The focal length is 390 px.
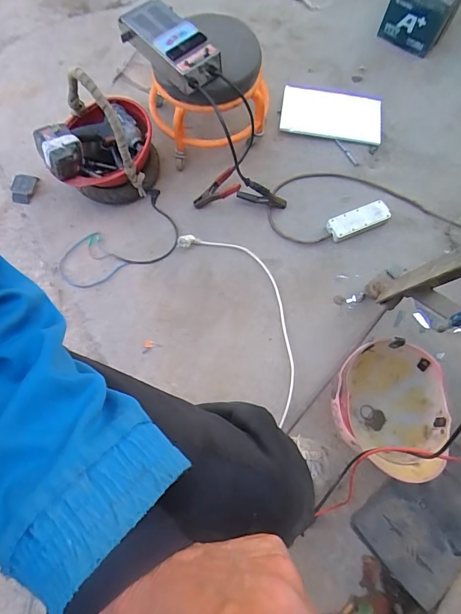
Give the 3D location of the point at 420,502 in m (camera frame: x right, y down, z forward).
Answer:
(0.414, 0.426, 0.861)

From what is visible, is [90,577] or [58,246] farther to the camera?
[58,246]

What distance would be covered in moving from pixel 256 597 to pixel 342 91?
186.1 cm

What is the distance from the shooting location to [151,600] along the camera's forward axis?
0.578 feet

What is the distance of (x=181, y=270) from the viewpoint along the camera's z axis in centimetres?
108.4

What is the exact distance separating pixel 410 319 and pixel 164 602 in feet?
3.293

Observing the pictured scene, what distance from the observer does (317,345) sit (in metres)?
1.000

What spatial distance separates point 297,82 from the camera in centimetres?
148.5

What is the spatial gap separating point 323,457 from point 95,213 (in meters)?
0.873

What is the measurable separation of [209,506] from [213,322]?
721 mm

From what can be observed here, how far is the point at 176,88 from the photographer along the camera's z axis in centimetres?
102.1

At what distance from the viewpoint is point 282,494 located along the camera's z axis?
0.896 ft

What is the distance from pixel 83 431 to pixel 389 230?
1.077 m

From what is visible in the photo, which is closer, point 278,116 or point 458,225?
point 458,225

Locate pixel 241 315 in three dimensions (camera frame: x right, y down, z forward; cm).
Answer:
(2.8, 2.2, 102.8)

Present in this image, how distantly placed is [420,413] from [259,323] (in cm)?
41.7

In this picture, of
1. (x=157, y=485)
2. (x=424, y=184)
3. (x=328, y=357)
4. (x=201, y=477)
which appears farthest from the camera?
(x=424, y=184)

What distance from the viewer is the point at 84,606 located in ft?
0.614

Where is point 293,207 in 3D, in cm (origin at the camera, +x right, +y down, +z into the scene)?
(18.4, -29.1, 115.0)

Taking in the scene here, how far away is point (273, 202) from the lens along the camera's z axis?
113.0 cm

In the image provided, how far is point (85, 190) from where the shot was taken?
113.0 centimetres

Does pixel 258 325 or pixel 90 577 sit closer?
pixel 90 577

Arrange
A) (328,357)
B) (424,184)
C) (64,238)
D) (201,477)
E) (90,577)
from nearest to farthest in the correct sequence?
(90,577) → (201,477) → (328,357) → (64,238) → (424,184)
